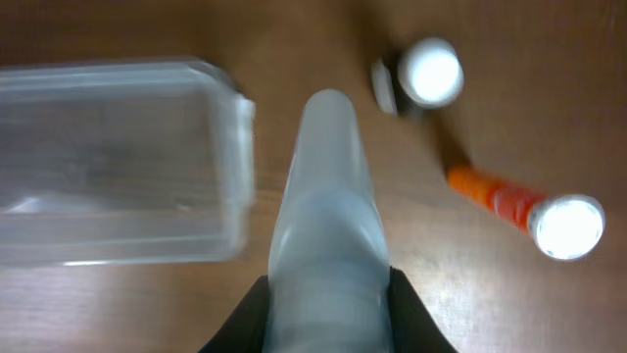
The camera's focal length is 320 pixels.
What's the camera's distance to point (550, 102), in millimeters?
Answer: 285 mm.
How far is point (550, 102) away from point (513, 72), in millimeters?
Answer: 44 mm.
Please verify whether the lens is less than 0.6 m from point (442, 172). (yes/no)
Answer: Yes.
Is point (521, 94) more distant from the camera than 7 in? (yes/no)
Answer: Yes.
